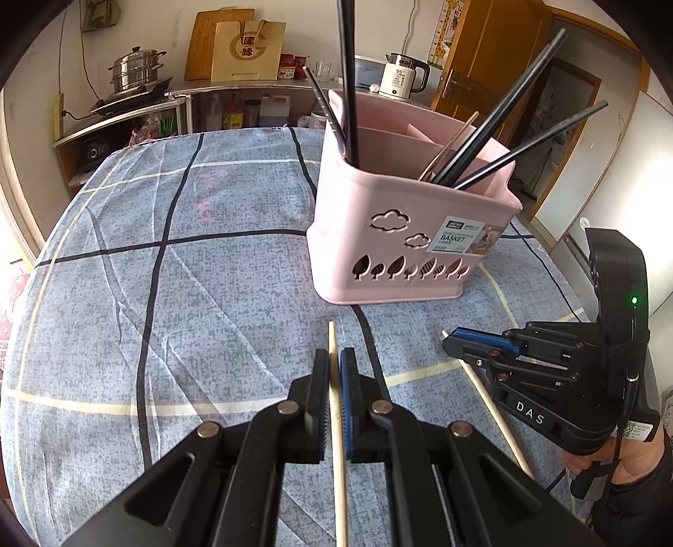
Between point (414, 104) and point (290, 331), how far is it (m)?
1.236 m
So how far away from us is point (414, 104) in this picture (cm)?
93.5 cm
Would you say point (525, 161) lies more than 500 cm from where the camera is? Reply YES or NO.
NO
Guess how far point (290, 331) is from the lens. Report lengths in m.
0.177 m
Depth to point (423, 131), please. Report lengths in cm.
18.4 cm
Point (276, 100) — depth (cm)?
106.0 cm
